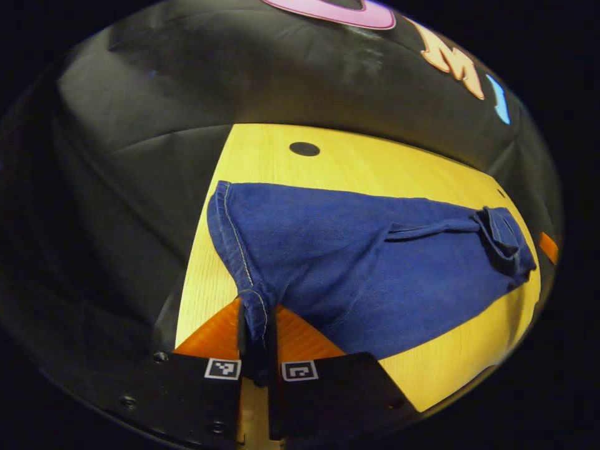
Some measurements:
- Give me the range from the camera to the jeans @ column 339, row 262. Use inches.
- About 6.9 in.
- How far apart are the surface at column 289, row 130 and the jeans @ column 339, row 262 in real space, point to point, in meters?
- About 0.338 m.
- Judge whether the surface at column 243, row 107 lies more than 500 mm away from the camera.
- Nope.
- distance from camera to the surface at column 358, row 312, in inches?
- About 5.7 in.
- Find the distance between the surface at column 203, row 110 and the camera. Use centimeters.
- About 31.2 cm.
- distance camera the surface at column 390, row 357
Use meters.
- About 0.122 m.
